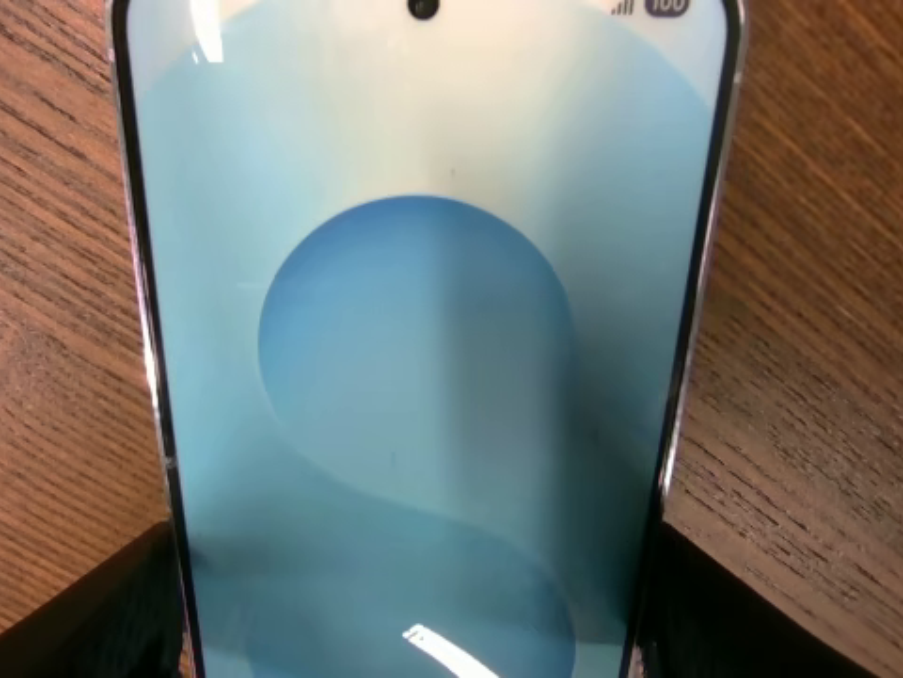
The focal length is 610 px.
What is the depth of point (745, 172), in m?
0.081
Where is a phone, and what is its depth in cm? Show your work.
Pixel: (424, 168)
Endpoints: (143, 339), (691, 339)
Size in the image = 691 - 143 = 548 px
True size ≈ 7.0 cm
Distance = focal length * true size / size in the image = 610 * 7.0 / 548 = 7.8 cm
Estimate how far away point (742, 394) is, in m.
0.091
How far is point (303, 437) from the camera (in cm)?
8.0
